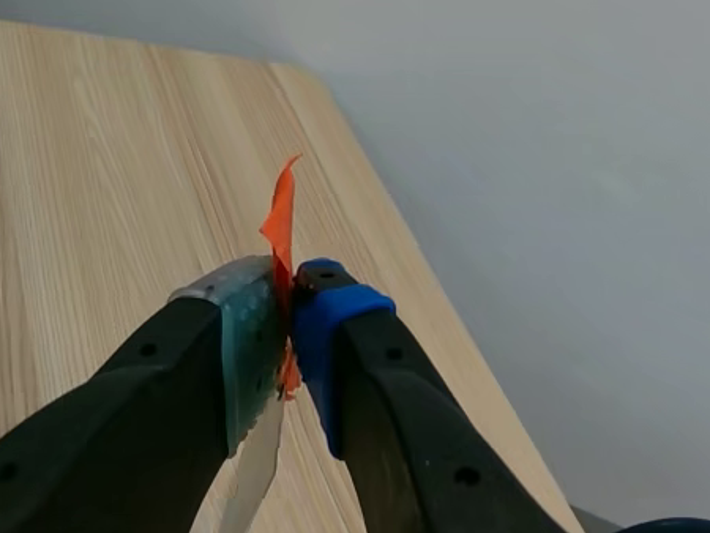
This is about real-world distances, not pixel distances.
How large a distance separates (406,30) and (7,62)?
1.451ft

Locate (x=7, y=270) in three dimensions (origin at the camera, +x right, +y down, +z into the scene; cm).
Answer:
(-25.5, 0.3, 44.6)

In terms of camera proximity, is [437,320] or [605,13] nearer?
[437,320]

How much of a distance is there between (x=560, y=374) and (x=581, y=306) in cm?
17.3

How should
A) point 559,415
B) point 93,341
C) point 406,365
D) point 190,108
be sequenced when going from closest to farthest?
point 406,365
point 93,341
point 190,108
point 559,415

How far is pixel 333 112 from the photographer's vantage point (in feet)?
2.543

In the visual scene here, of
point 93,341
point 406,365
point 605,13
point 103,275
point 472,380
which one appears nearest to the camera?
point 406,365

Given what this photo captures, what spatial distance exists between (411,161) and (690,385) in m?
0.650

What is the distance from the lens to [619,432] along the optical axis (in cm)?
119.1

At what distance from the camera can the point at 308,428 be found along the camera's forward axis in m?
0.471

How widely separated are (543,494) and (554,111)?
1.581ft

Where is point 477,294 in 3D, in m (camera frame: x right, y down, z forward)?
(0.200, 0.045, 1.015)

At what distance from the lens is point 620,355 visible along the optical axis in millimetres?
1053

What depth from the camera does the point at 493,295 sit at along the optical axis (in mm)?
1011

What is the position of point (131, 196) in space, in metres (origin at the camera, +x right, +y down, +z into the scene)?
(-0.197, -0.062, 0.543)

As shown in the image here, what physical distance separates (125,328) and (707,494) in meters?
1.292

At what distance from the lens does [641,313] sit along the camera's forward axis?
98.4 cm

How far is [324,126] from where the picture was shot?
74.4cm

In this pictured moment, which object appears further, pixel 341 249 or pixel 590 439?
pixel 590 439

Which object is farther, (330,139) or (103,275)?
(330,139)

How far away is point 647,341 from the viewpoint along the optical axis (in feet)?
3.348

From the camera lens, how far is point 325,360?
105mm

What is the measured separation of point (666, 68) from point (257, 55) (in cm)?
50.5
